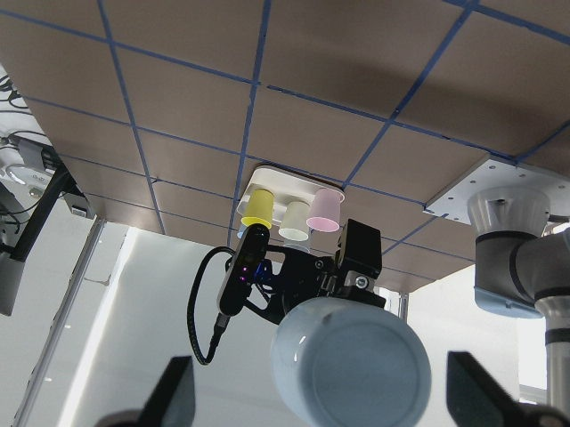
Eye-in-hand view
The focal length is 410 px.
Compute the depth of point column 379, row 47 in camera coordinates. ~57.1 centimeters
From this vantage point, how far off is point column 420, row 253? ~121.0 centimeters
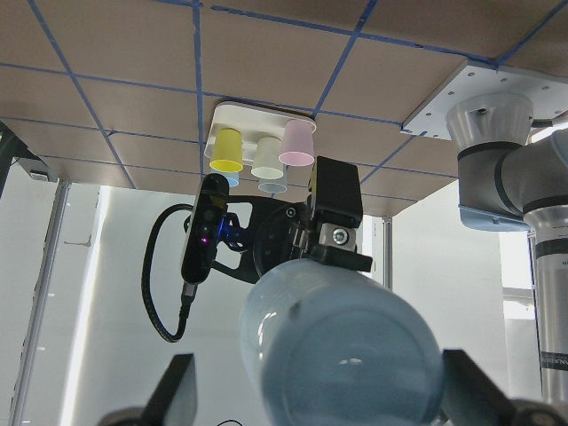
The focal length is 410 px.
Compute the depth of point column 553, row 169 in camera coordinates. ~59.0 centimeters
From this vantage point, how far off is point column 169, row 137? ~101.5 centimeters
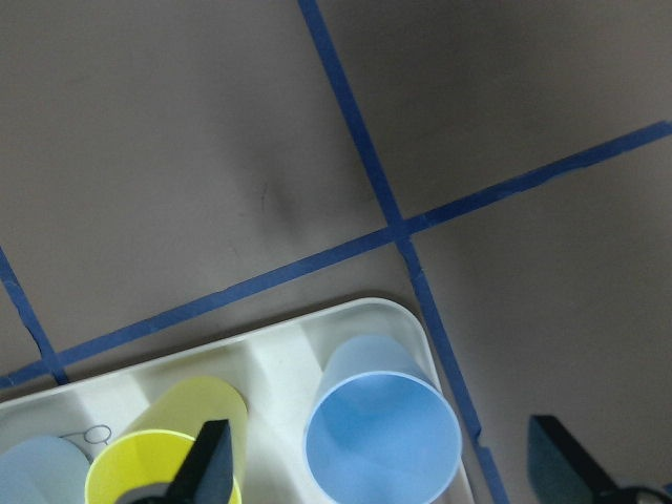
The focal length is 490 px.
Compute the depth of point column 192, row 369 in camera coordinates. ~31.0 centimeters
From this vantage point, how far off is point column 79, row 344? ~30.8 centimeters
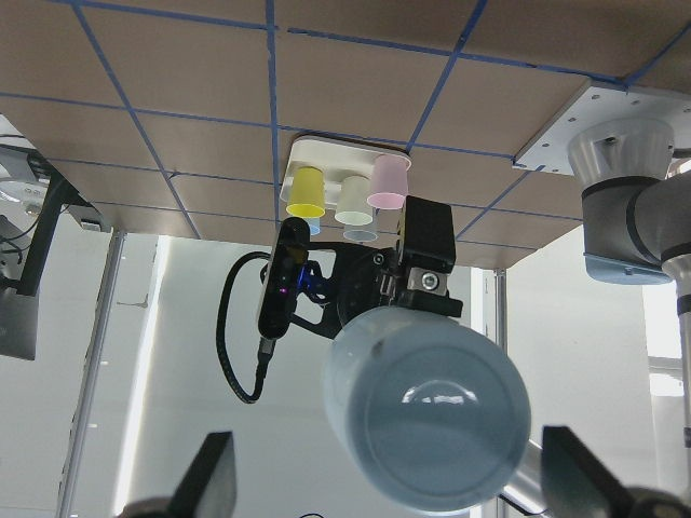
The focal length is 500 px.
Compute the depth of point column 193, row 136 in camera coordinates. ~90.5 centimeters
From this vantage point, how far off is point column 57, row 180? ~120.2 centimeters
